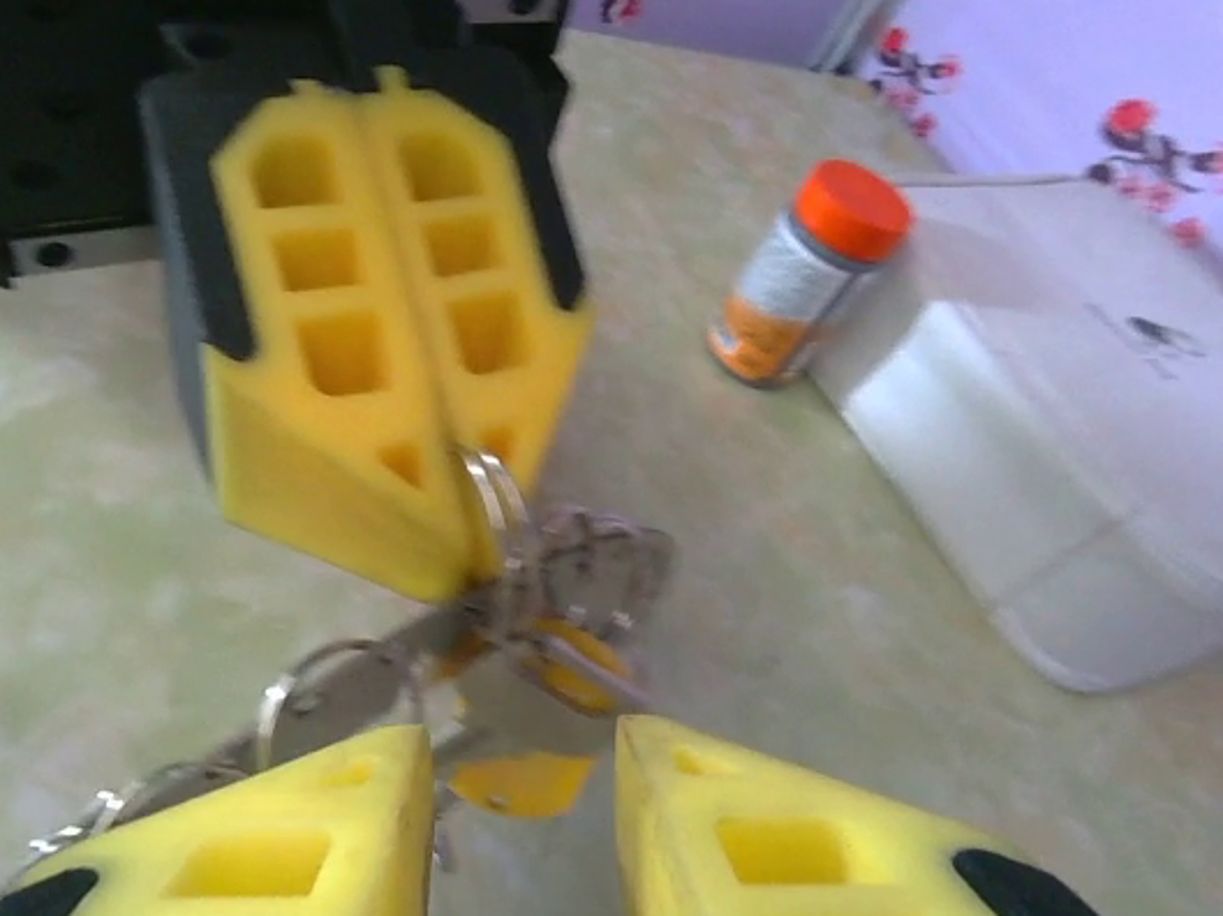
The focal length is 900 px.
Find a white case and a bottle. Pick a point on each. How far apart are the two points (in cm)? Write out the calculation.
White case: at (1034, 373), depth ≈ 39.4 cm
Bottle: at (849, 218), depth ≈ 39.1 cm
Difference in the image plane ≈ 10.7 cm
Depth difference = 39.4 - 39.1 = 0.3 cm
Straight-line distance = sqrt(difference in the image plane^2 + depth difference^2) = sqrt(10.7^2 + 0.3^2) = 10.7 cm
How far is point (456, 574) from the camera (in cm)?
10.9
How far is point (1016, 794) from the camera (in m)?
0.356
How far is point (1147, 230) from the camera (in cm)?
51.4
